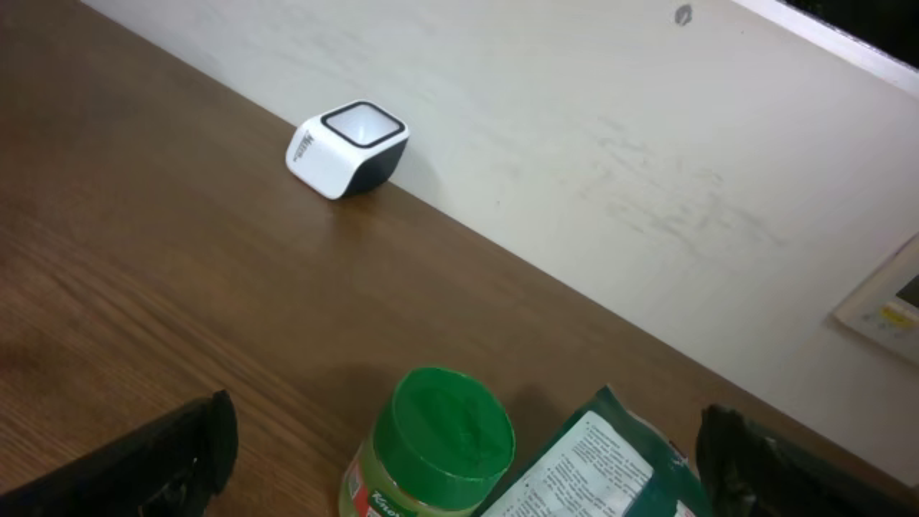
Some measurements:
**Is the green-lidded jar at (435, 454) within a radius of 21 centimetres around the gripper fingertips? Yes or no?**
Yes

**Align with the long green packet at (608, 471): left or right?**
Right

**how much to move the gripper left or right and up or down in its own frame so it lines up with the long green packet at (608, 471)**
Right 89 millimetres; down 157 millimetres

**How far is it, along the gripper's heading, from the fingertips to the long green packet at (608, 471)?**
125 millimetres

